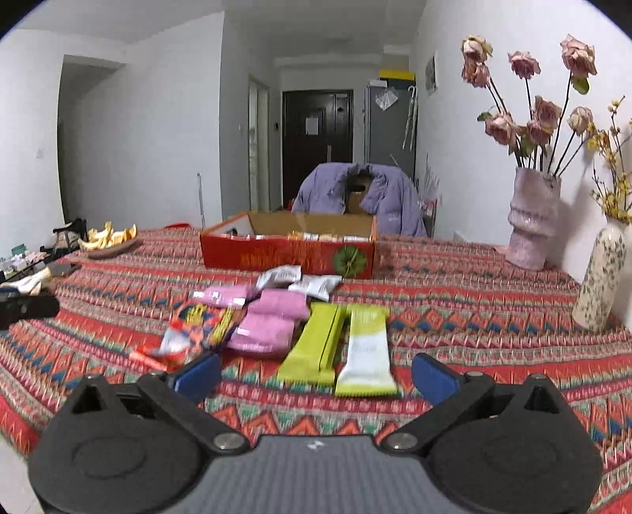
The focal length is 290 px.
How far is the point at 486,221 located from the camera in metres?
1.09

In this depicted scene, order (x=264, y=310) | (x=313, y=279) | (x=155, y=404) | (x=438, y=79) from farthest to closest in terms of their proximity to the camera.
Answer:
(x=438, y=79), (x=313, y=279), (x=264, y=310), (x=155, y=404)

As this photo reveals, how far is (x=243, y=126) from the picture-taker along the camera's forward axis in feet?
10.06

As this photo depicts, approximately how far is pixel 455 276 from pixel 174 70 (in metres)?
3.37

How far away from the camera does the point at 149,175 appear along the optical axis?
2776 mm

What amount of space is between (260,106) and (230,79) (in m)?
1.19

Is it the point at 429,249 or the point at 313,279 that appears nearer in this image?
the point at 313,279

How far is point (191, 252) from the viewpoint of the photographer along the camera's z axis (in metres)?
0.64

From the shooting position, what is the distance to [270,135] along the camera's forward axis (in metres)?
4.05

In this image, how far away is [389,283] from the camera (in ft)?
1.59

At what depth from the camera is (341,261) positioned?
0.49 metres

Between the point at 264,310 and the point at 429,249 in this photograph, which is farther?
the point at 429,249

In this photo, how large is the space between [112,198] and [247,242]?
143.89 inches

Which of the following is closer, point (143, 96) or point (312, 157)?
point (143, 96)

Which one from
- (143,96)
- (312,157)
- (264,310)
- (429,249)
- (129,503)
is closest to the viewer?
(129,503)

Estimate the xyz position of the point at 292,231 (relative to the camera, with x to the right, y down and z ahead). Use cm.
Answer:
(-6.2, -13.2, 71.1)

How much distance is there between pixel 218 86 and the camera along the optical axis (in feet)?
7.54

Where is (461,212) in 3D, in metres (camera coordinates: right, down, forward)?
(0.776, -0.398, 1.426)

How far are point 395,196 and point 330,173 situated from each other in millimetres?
329

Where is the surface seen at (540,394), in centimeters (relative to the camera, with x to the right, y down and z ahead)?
(7.0, 3.4, 6.8)

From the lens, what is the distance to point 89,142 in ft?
8.71

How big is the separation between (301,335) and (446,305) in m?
0.24

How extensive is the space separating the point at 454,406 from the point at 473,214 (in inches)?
55.85
